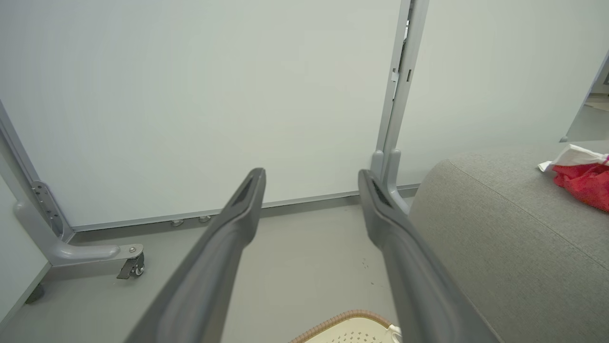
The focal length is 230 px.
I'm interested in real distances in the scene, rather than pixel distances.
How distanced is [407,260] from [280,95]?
25.13 inches

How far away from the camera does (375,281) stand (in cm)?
65.9

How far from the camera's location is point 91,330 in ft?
1.678

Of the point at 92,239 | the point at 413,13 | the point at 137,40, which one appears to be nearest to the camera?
the point at 137,40

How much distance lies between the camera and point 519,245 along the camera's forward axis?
0.382 m

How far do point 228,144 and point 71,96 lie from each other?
378 millimetres

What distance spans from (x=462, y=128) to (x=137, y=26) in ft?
3.438

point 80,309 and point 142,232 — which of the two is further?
point 142,232

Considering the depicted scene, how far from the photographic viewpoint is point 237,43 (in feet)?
1.833

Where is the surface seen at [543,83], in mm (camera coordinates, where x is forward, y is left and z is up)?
(856, -931, 387)

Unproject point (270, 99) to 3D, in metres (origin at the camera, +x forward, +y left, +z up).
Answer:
(0.644, 0.098, 0.228)

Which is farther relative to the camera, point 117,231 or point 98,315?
point 117,231

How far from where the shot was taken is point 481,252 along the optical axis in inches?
17.46

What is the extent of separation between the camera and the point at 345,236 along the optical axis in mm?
807

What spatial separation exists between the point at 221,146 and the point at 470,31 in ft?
2.734

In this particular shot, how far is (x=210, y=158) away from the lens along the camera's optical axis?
0.683 metres

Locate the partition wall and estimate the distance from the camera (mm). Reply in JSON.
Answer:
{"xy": [190, 95], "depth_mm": 590}

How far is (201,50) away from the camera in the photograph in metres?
0.547
